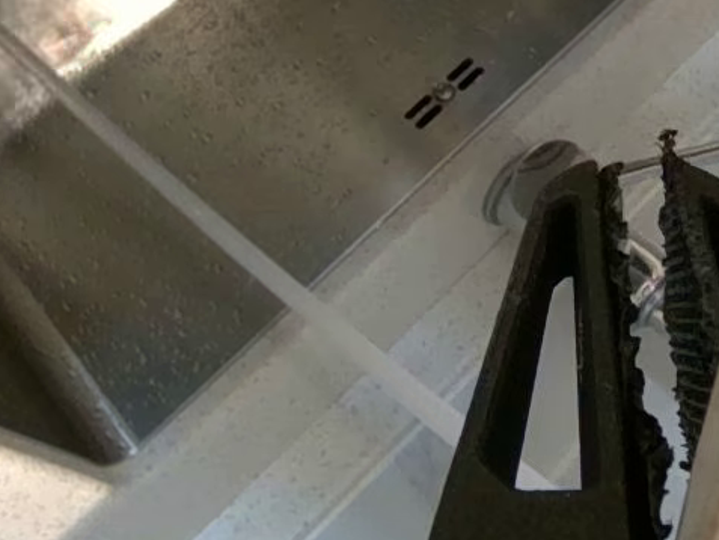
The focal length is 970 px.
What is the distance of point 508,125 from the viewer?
1.697ft

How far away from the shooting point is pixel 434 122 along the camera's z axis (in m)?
0.532

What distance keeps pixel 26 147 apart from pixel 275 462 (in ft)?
0.744

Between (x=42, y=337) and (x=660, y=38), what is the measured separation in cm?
37.8

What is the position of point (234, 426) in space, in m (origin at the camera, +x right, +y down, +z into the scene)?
(-0.062, 0.080, 0.523)

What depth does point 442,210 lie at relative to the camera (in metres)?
0.521

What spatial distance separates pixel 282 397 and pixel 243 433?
0.027 metres

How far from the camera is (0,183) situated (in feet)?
1.920

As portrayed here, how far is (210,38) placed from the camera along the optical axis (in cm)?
58.1

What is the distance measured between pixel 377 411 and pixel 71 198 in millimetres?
207

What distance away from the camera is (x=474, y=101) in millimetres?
531

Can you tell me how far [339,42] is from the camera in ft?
1.843

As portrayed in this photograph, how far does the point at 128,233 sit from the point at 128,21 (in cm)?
12.6

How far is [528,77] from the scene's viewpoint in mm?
528

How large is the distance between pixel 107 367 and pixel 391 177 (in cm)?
17.4

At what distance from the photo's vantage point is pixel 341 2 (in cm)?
57.0

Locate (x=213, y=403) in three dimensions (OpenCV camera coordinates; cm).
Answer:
(-7.0, 6.6, 50.8)

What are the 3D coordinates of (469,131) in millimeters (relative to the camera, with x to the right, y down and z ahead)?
(60, -75, 525)
